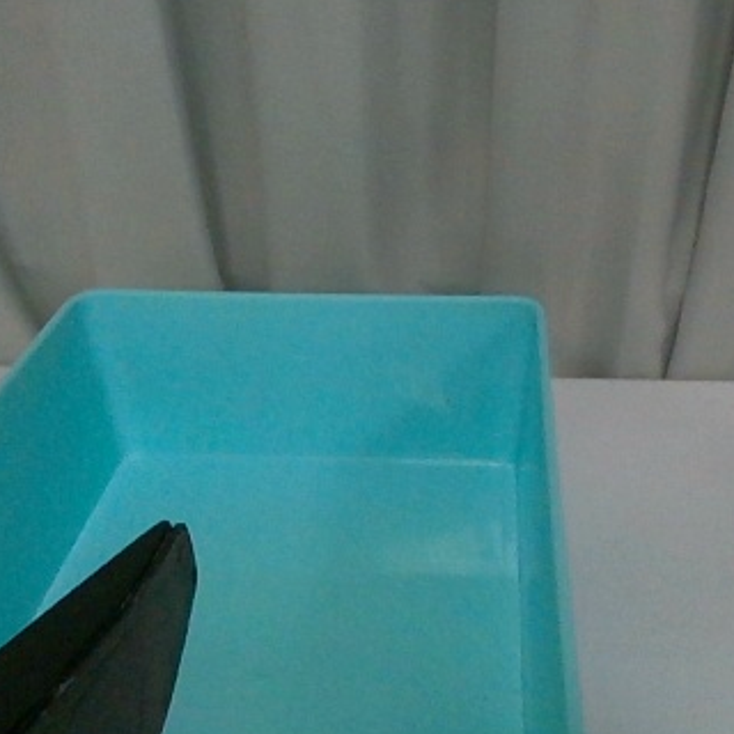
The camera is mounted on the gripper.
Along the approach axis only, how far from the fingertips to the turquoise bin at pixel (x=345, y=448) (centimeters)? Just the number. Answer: 32.7
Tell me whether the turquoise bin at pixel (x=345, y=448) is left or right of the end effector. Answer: left
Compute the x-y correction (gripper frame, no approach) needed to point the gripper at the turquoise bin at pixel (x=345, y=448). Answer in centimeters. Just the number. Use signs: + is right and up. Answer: -7.4, -23.4
